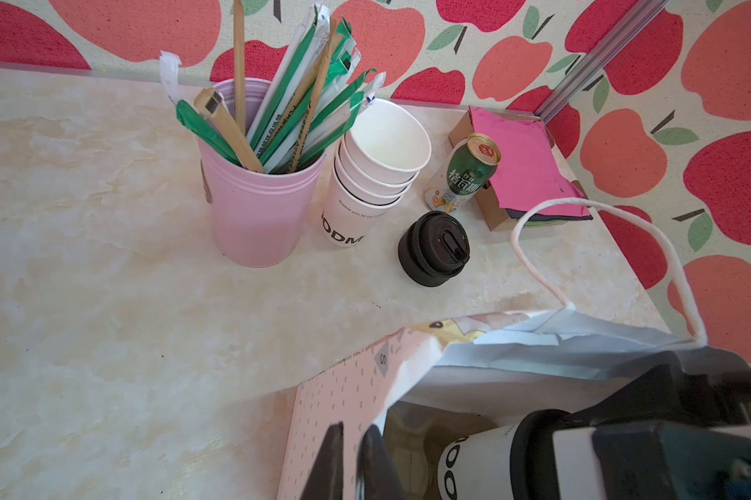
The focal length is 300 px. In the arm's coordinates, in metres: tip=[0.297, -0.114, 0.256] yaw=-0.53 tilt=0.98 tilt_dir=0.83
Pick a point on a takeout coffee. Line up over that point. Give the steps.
Takeout coffee: pixel (479, 455)
Going straight down, the gripper lands at: (276, 438)
Error right in the image ≈ 0.133 m
Error up in the image ≈ -0.012 m
Image right, in the arm's axes = (cos(yaw), sin(yaw)) = (cos(-0.53), sin(-0.53)) = (0.863, -0.506)
Image up, in the arm's axes = (-sin(yaw), cos(yaw)) = (0.506, 0.863)
Move = error right × image right + error up × image up = 0.133 × (0.863, -0.506) + (-0.012) × (0.506, 0.863) = (0.109, -0.078) m
New position = tip + move = (0.297, -0.114) + (0.109, -0.078) = (0.406, -0.192) m
Distance to move = √(0.109² + (-0.078)²) = 0.134 m
Lined up before moving (within 0.02 m)? 0.134 ≥ 0.02, so no
